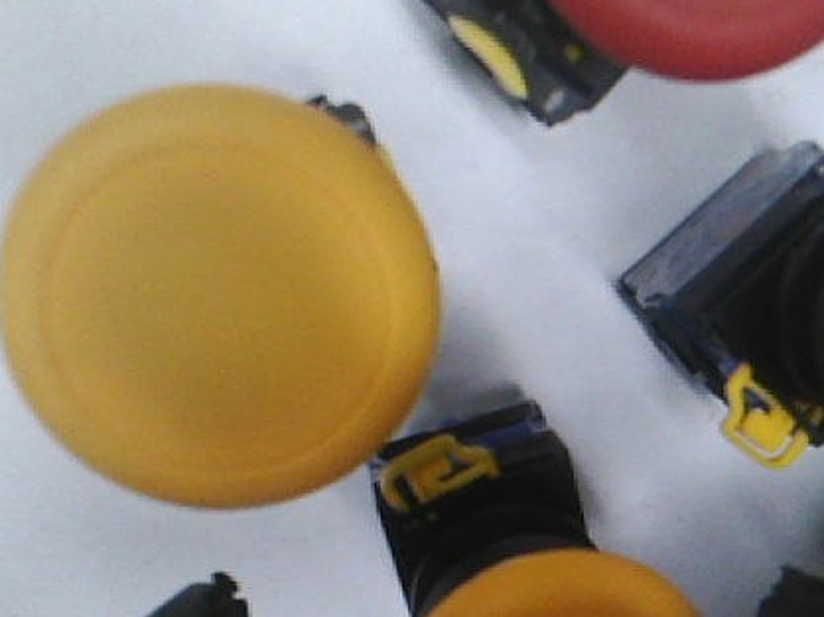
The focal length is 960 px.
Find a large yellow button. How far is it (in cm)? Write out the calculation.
Pixel: (217, 288)
Edge pixels: (218, 87), (218, 505)
Size in pixels = 505 − 87 = 418 px
Actual size ≈ 3.7 cm
Depth = focal length × actual size ÷ size in pixels = 960 × 3.7 ÷ 418 = 8.5 cm
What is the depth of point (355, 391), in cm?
8.8
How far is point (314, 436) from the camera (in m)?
0.089
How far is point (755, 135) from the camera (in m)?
0.168
